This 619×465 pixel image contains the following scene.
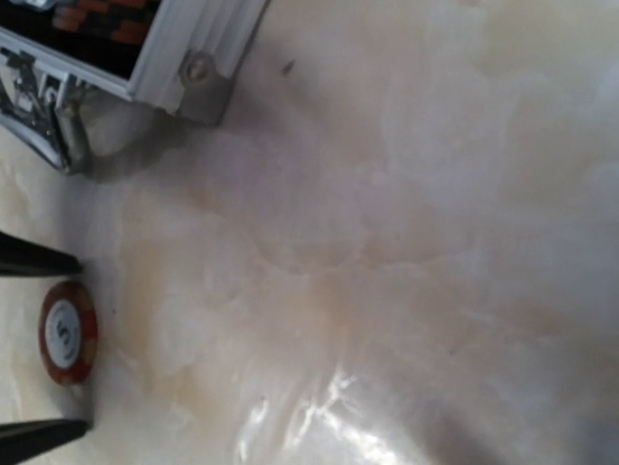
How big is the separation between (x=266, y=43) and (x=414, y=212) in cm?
7.1

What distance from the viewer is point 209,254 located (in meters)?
0.168

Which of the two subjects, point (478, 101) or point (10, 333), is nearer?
point (478, 101)

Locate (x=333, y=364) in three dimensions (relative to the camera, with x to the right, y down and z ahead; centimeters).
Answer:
(0.6, 3.3, 13.9)

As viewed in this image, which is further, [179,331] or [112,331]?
[112,331]

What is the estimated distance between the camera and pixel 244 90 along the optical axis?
167mm

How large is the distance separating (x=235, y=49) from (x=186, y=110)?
24 millimetres

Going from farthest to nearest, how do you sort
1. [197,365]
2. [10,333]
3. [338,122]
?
[10,333]
[197,365]
[338,122]

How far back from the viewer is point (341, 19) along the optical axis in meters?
0.149

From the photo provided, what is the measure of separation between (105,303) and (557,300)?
15.1 centimetres

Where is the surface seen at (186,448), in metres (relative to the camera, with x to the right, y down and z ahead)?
(-0.038, 0.066, 0.166)

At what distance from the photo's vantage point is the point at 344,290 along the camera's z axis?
0.139 metres

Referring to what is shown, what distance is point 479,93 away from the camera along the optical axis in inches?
4.86

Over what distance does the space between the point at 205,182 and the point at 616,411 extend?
127 mm

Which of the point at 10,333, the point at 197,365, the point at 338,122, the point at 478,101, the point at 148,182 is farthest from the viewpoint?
the point at 10,333

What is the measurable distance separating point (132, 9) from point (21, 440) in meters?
0.137

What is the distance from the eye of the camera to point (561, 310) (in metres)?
0.108

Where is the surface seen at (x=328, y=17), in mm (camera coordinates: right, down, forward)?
(5, -59, 151)

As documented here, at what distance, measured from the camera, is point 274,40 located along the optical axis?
16.2 centimetres

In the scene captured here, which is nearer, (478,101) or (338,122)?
(478,101)

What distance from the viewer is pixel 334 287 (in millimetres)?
141

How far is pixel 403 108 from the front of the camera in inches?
5.30
